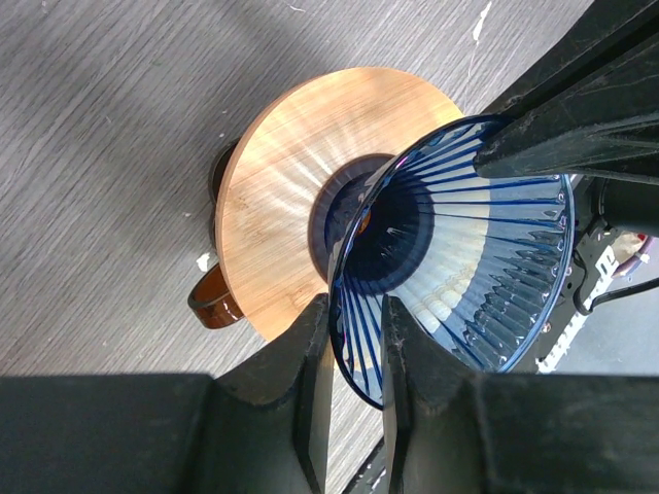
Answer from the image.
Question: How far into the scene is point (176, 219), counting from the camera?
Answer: 235mm.

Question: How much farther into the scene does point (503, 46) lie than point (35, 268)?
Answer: 84mm.

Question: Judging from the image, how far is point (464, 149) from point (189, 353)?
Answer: 192mm.

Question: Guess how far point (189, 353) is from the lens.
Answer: 255mm.

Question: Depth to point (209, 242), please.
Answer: 245mm.

